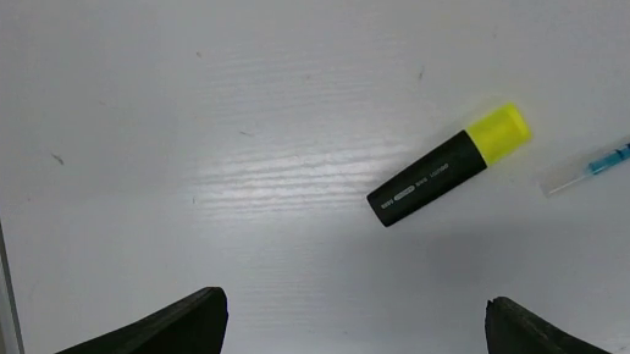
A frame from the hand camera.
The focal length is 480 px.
the blue pen left/right of gripper:
right
finger-to-yellow cap seen at x=498, y=133 gap (centimetres):
18.1
the blue pen distance to camera (centimetres):
29.5
